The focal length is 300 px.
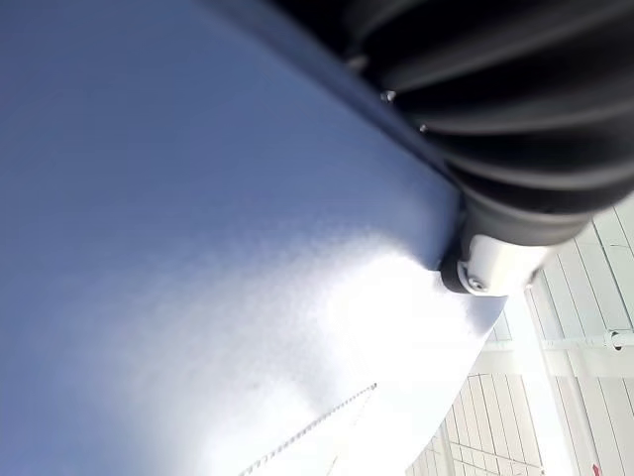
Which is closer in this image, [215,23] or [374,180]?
[215,23]

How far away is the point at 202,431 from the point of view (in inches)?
2.63

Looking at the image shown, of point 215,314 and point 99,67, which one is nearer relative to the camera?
point 99,67

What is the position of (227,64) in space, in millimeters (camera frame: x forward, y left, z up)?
(40, 13, 24)

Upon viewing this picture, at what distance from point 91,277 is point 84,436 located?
0.030 m

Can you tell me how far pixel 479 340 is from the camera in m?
0.133

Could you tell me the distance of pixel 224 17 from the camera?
3.9 cm

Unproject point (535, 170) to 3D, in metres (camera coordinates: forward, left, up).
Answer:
(0.065, -0.045, 0.017)

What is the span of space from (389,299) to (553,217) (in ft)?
0.162

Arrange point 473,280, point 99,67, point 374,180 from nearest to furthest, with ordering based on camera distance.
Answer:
1. point 99,67
2. point 374,180
3. point 473,280

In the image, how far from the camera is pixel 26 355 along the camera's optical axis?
4.3cm

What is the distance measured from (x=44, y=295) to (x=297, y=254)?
0.134 ft

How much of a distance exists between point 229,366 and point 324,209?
0.044 metres

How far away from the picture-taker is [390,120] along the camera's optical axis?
75 mm

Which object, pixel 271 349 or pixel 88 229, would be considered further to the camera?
pixel 271 349

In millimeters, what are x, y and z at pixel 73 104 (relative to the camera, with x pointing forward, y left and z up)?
(35, 30, 17)

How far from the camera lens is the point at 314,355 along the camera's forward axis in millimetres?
79

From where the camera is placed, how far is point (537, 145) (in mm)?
64

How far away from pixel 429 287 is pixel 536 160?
5.3 cm

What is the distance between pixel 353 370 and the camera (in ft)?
0.297

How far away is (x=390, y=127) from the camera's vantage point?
76 millimetres

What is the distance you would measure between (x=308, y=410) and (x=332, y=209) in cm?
5.6

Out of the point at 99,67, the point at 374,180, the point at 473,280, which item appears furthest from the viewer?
the point at 473,280
